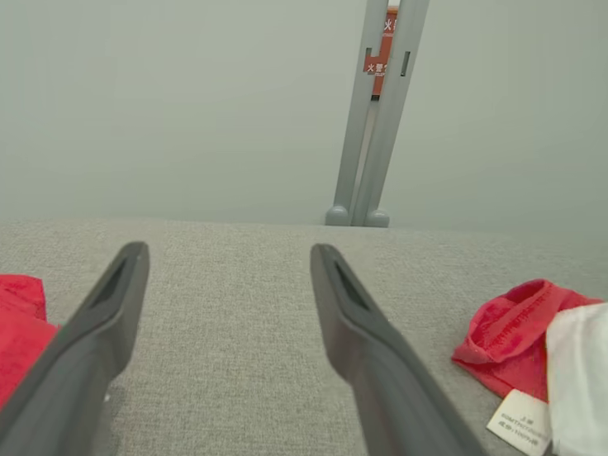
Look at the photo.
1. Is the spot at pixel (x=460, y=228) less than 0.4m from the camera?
No.
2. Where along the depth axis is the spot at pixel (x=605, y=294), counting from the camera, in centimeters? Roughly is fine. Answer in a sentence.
Relative to the camera, the spot at pixel (x=605, y=294) sits at a depth of 36cm.
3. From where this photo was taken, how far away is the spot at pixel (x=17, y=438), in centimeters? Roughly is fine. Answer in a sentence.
In this image, the depth of the spot at pixel (x=17, y=438) is roughly 5cm.
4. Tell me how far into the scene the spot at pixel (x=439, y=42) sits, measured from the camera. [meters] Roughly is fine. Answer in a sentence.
The distance from the camera to the spot at pixel (x=439, y=42) is 0.64m.
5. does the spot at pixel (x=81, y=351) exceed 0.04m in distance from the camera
Yes.
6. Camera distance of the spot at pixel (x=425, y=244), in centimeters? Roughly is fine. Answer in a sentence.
The spot at pixel (x=425, y=244) sits 41cm from the camera.
